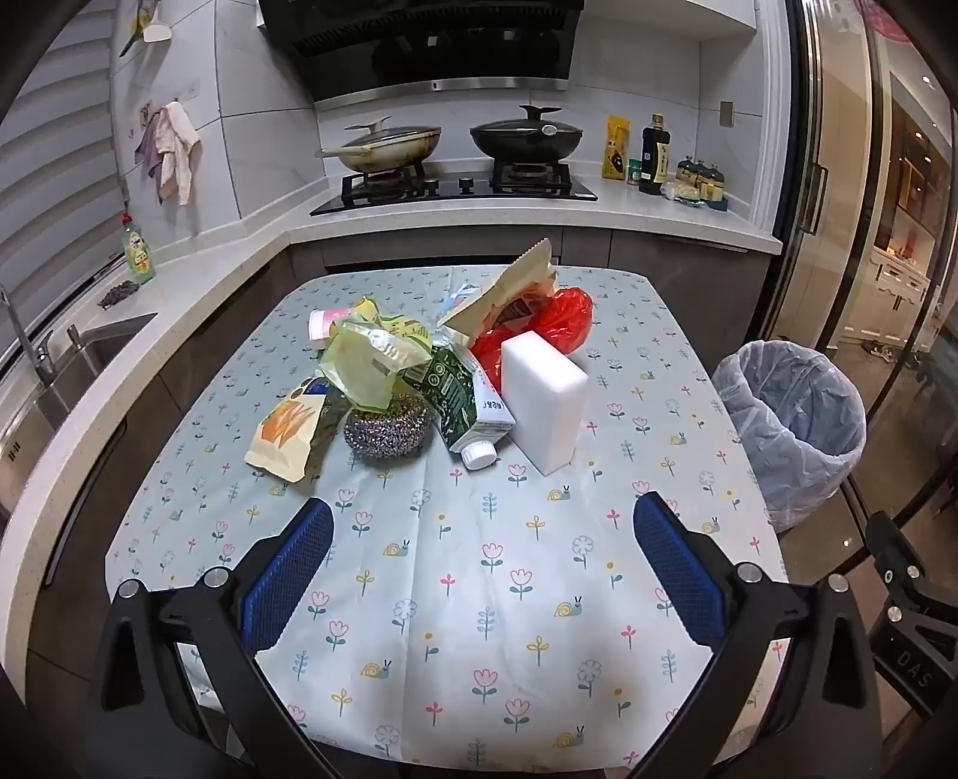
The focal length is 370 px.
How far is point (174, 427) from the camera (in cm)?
46.7
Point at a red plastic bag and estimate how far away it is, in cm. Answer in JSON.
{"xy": [551, 324], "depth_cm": 33.5}
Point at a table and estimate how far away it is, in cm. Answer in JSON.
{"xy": [479, 600], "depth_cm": 23.0}
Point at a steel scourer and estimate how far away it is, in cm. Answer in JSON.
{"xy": [388, 432], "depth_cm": 29.6}
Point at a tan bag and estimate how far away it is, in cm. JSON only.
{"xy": [509, 288], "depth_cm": 29.1}
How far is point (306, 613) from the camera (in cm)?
21.7
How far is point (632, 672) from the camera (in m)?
0.176
